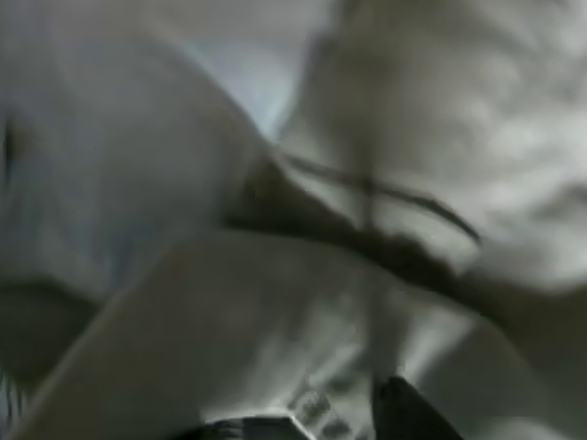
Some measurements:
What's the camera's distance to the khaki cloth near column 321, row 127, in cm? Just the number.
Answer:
10.6
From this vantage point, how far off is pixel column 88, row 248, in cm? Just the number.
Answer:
10.9
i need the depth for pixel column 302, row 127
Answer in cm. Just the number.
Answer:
10.5
